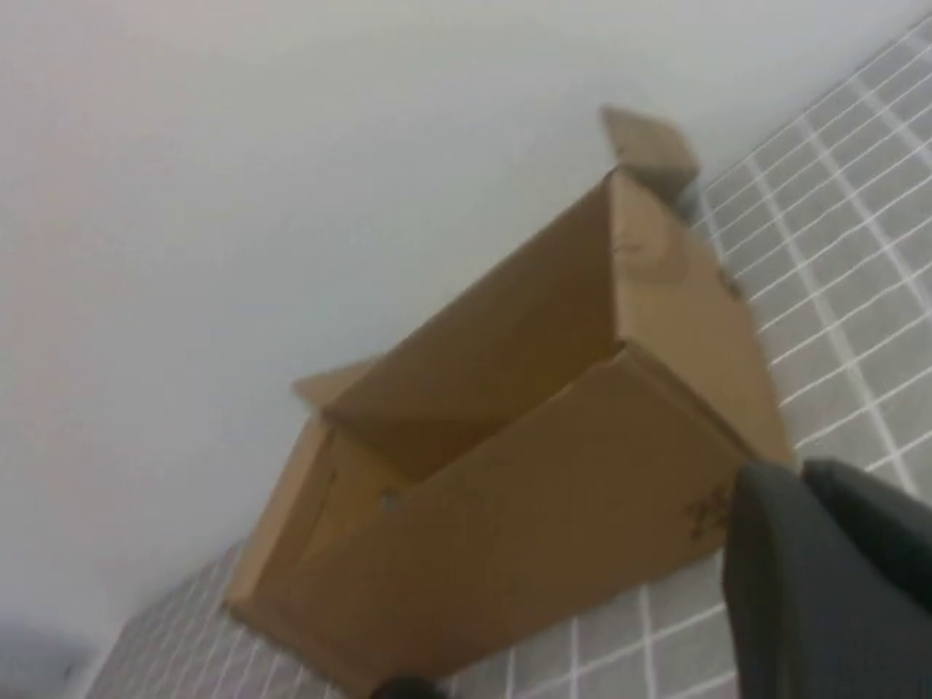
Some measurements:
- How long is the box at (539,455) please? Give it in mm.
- 354 millimeters
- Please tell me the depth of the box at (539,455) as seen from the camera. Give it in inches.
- 16.4 inches
